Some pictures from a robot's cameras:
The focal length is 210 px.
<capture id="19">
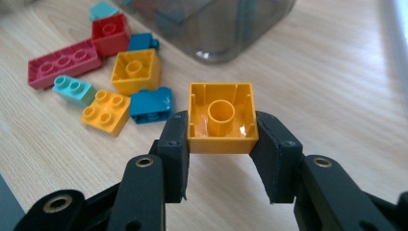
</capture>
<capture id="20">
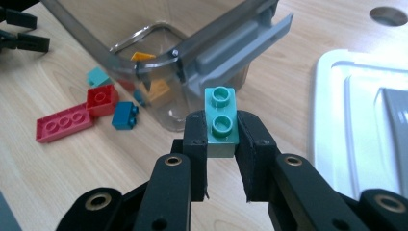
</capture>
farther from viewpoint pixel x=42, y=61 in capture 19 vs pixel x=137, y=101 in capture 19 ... Pixel x=42, y=61 in capture 19.
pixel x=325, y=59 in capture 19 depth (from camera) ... 17 cm.
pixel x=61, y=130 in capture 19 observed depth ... 17 cm.
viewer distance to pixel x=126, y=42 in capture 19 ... 19 cm.
